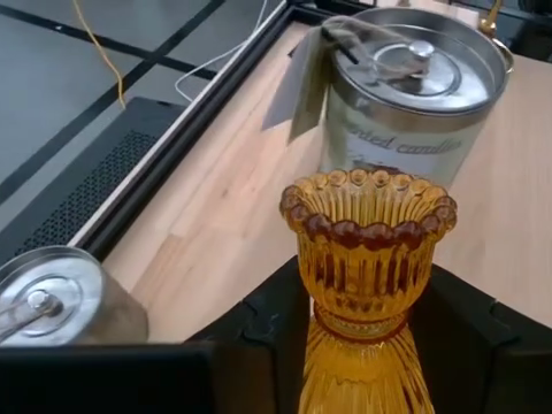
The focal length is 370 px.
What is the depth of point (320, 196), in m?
0.090
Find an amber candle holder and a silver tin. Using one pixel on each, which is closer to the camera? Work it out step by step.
Amber candle holder: pixel (372, 200), depth ≈ 9.2 cm
Silver tin: pixel (403, 122), depth ≈ 14.4 cm
Compare the depths: 9.2 < 14.4
Closer to the camera: amber candle holder
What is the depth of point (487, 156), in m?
0.254
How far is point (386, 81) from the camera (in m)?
0.150
